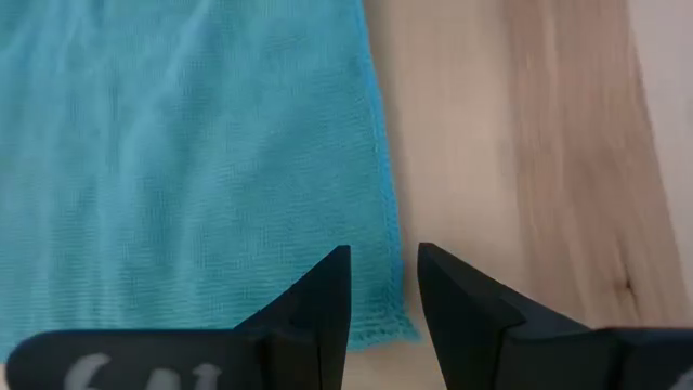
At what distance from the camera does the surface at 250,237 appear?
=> approx. 0.133 m
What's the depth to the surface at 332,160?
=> approx. 0.128 m
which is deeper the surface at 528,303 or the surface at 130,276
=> the surface at 130,276
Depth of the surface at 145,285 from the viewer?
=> approx. 0.143 m
